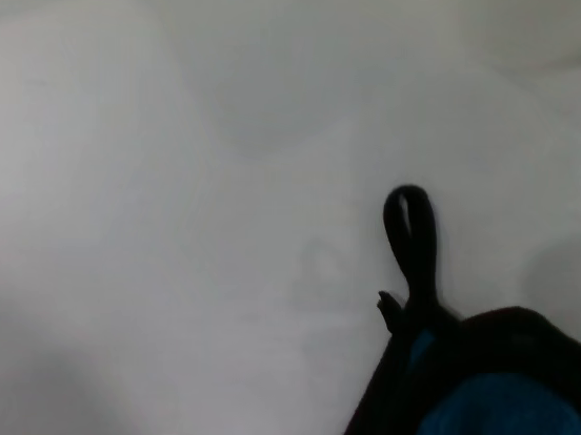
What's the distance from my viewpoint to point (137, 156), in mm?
Estimated at 228 mm.
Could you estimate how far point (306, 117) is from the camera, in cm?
Its depth is about 21.9 cm.
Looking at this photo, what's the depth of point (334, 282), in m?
I'd say 0.217 m.
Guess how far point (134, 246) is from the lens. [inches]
The camera is 9.0 in from point (134, 246).
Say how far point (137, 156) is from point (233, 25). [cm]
5.7 cm or so.
